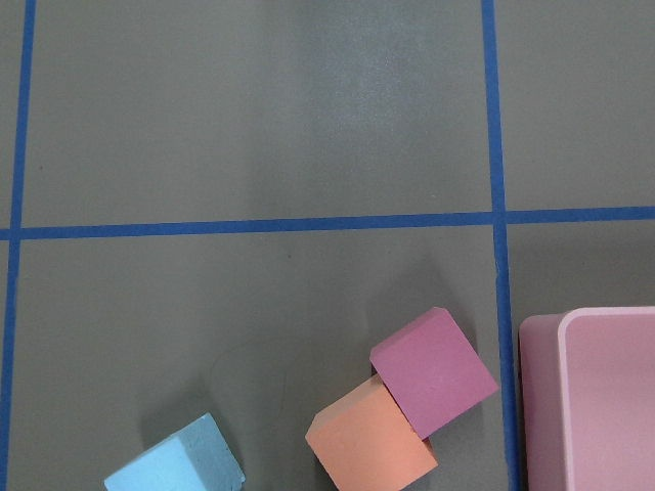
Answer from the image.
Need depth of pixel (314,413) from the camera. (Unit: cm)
roughly 36.9 centimetres
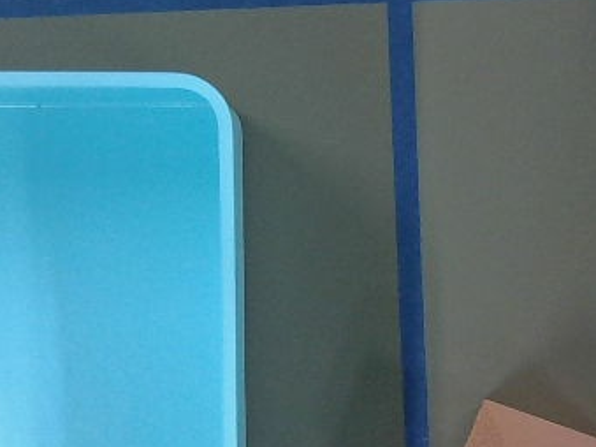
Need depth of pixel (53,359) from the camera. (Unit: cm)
roughly 34.8 centimetres
